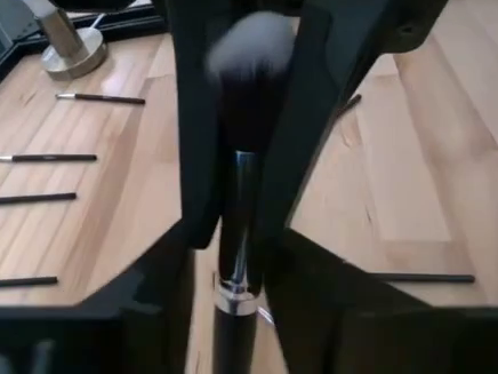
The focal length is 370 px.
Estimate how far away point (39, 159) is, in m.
0.391
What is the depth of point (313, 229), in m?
0.260
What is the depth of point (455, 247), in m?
0.228
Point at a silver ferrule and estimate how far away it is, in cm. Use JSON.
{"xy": [239, 276], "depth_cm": 8.5}
